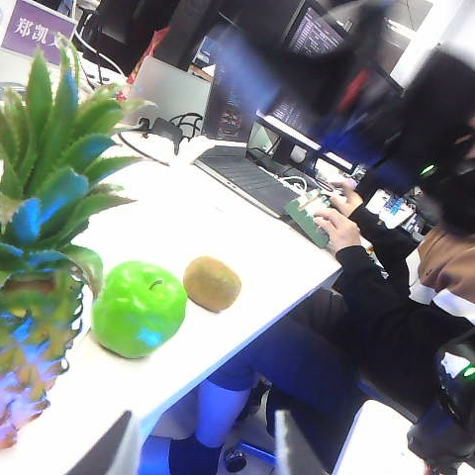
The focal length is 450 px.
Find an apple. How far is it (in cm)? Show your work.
Pixel: (139, 307)
Endpoints: (117, 352), (160, 267)
Size in the image = √((160 - 117)² + (352 - 267)²) = 95 px
Physical size ≈ 7.8 cm
Depth = focal length × physical size / size in the image = 450 × 7.8 / 95 = 36.9 cm
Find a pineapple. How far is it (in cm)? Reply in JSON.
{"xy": [7, 274], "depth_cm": 19.6}
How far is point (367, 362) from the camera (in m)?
0.94
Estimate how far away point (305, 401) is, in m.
1.01
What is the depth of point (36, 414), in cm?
25.5
